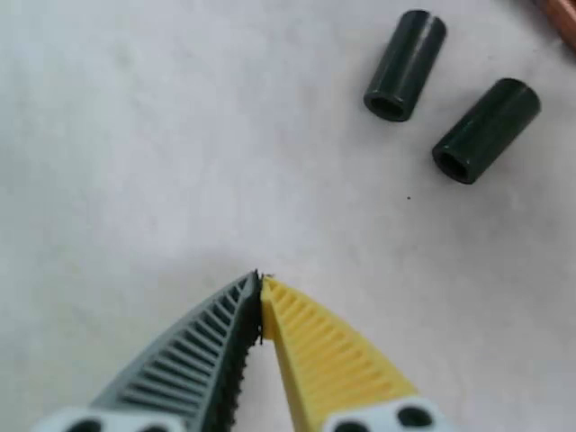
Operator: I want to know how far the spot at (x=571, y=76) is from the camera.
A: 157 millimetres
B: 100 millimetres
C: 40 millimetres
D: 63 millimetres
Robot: A
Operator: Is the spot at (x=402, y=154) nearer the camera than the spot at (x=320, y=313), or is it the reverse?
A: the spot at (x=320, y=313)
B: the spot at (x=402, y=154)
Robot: A
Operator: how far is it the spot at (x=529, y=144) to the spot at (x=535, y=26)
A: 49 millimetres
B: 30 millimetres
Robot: A
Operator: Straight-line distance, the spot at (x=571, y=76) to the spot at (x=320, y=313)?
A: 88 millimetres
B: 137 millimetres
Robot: B
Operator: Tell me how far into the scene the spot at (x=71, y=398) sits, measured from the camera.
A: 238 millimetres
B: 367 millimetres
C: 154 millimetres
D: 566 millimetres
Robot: C
